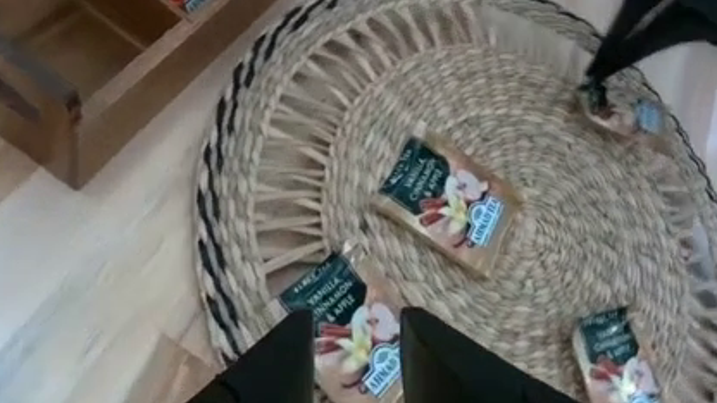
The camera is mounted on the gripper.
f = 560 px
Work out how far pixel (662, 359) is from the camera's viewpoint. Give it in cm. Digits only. 34.4
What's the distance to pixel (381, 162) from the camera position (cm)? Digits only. 32.3
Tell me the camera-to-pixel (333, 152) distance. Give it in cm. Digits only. 31.2
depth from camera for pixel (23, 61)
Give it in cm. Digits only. 19.6
